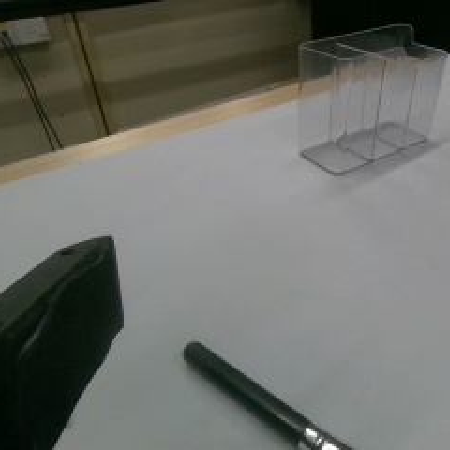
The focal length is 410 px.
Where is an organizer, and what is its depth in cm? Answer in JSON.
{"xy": [370, 74], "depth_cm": 31.8}
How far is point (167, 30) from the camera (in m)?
1.421
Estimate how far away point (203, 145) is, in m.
0.418
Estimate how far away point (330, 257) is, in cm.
27.4
